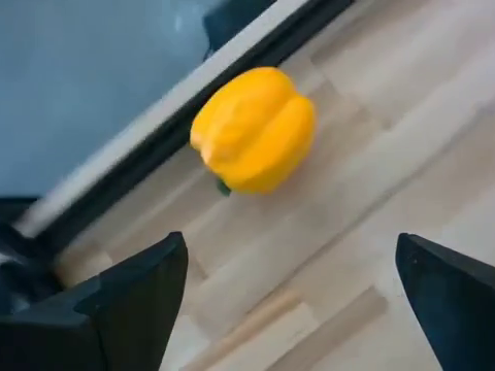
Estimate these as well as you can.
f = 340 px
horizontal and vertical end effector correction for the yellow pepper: Left: 0.02 m, up: 0.02 m.
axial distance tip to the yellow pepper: 0.12 m.
